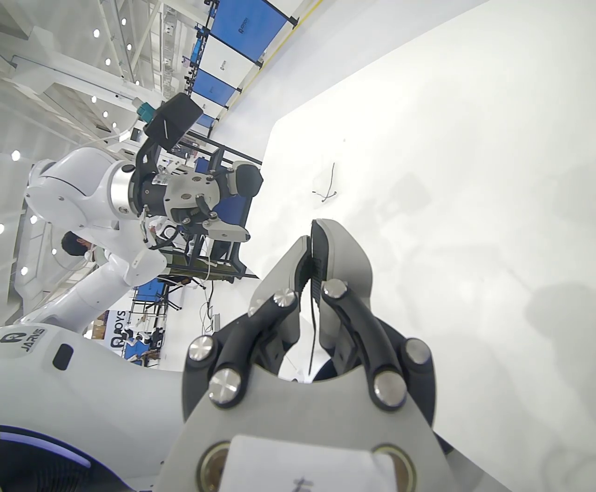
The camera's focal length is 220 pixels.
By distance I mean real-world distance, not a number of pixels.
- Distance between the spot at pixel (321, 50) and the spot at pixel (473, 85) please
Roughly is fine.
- 266 cm
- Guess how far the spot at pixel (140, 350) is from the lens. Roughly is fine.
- 381 cm
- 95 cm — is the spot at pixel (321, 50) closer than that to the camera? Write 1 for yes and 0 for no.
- 0
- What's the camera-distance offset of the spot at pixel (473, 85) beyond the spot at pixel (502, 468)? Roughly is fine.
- 11 cm
